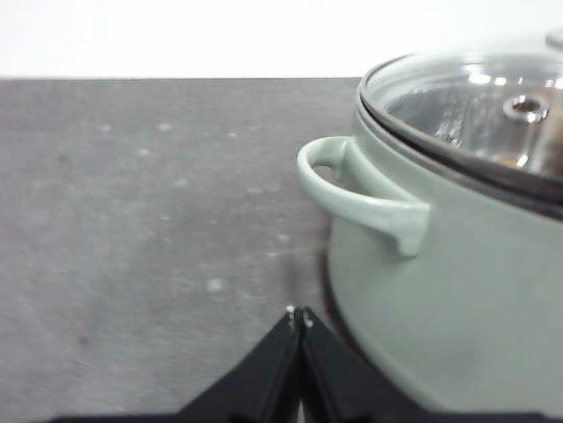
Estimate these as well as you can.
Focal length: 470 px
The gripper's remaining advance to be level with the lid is 22.2 centimetres.
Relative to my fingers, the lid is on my right.
